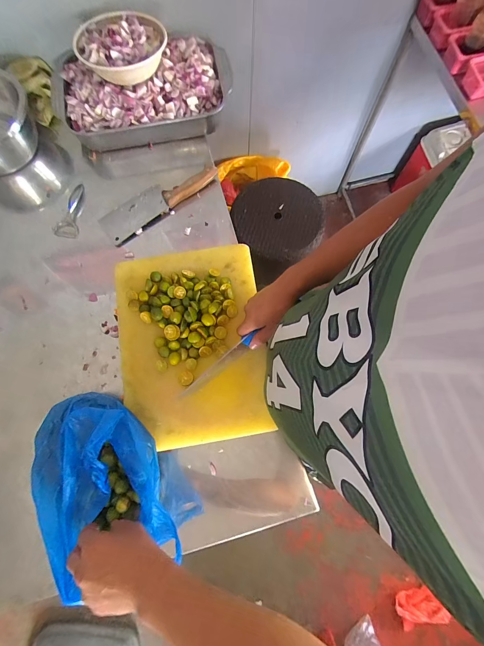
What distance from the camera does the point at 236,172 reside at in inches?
46.61

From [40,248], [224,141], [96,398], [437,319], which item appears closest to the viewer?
[437,319]

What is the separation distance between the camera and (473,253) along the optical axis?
0.158m

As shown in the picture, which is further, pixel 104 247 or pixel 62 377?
pixel 104 247

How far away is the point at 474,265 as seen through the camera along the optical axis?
0.514 feet

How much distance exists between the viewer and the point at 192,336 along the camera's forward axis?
0.575 m

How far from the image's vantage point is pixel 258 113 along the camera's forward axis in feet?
3.402

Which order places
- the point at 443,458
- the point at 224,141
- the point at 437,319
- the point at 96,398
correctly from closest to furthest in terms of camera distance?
the point at 443,458 < the point at 437,319 < the point at 96,398 < the point at 224,141

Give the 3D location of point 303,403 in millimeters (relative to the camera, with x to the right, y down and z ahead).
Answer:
(62, 82, 285)

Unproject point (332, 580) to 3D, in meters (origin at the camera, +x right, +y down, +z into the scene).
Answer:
(0.393, 1.113, 1.218)

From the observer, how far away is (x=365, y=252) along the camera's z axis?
0.276 metres

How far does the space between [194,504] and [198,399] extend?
255 millimetres

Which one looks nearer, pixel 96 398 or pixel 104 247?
pixel 96 398

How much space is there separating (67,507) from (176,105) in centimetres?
86.6

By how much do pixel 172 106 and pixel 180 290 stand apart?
0.450 meters

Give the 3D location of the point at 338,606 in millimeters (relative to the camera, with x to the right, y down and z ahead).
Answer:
(403, 1179, 1172)

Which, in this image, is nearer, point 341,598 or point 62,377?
point 62,377

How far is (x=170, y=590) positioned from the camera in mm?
326

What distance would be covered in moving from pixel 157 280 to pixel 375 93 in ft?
3.347

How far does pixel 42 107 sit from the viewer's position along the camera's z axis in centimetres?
73.3

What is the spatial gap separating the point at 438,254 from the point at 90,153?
854 mm

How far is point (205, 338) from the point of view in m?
0.571

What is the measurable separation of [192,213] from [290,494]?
78.2 cm
